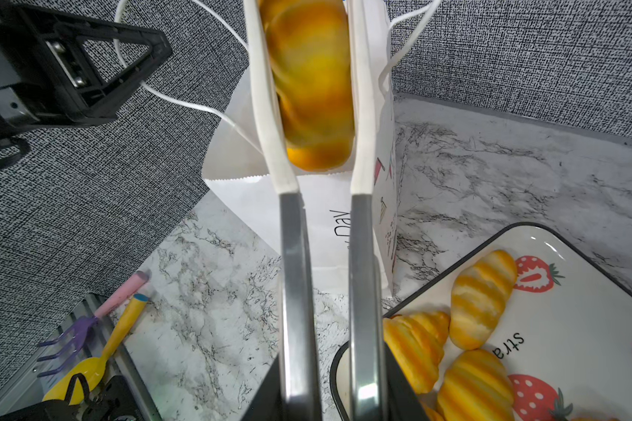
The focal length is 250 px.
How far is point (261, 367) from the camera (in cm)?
36.8
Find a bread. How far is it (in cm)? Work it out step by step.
Pixel: (483, 283)
Endpoints: (457, 346), (499, 250)
Size in pixels = √((499 − 457)² + (346 − 250)²) = 105 px
Physical size ≈ 12.9 cm
Distance from the camera = focal length × physical size / size in pixels = 250 × 12.9 / 105 = 30.7 cm
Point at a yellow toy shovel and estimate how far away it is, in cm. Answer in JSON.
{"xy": [92, 367], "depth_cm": 43.3}
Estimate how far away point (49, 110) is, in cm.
17.2
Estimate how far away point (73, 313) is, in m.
0.521
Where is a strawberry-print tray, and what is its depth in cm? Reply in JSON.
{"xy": [595, 357], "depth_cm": 27.5}
